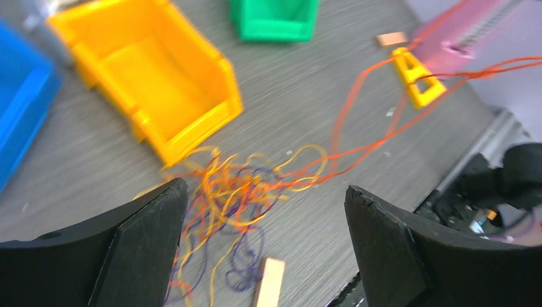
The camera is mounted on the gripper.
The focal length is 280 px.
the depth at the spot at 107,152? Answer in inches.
12.5 inches
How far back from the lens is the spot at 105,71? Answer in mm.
269 millimeters
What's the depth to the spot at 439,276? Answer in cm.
6.5 centimeters
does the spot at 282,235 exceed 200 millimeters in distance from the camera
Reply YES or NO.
YES
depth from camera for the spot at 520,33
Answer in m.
0.576 meters
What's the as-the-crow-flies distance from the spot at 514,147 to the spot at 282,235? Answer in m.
0.382 meters
